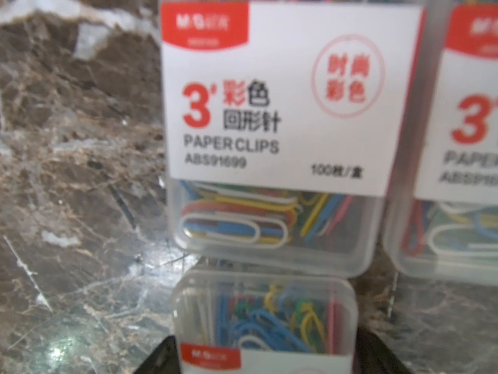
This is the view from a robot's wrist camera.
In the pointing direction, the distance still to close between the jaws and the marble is 19 mm.
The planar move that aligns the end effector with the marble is 93 mm left and 19 mm up.
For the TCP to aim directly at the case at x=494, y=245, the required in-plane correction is 49 mm right and 54 mm up.
